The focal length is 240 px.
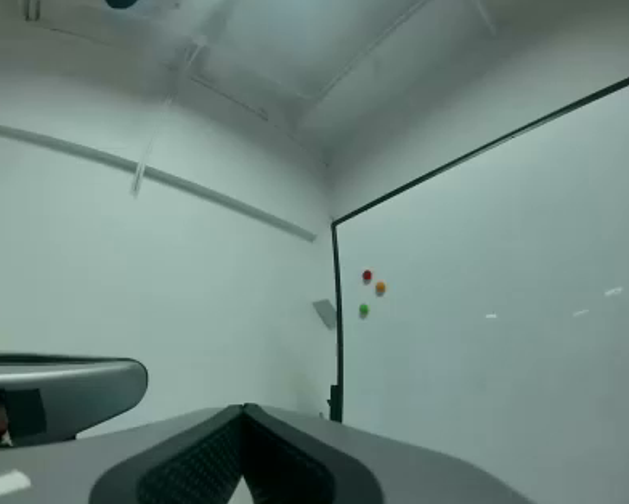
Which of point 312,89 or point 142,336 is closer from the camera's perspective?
point 142,336

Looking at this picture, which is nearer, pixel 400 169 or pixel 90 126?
pixel 90 126

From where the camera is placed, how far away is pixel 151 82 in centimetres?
129.0

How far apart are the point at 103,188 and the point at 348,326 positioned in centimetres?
127.2

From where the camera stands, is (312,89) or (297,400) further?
(312,89)

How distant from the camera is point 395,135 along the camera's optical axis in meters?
1.76

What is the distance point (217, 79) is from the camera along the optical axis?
5.510 feet

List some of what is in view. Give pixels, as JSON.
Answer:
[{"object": "whiteboard", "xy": [543, 315]}]

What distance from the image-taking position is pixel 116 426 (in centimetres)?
58.0

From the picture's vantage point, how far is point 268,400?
1.09 m

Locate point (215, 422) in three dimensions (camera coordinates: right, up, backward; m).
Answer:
(-0.037, -0.068, -0.076)

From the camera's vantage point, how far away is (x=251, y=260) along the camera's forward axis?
1.36 meters

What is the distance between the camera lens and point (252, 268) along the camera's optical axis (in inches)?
53.22

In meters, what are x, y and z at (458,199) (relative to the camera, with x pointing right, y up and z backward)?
(0.378, 0.142, -0.626)

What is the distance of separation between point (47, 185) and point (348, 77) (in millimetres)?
2014

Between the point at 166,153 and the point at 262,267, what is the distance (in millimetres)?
873

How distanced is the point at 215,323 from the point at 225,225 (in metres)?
0.57

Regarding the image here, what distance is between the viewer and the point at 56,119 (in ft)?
2.58
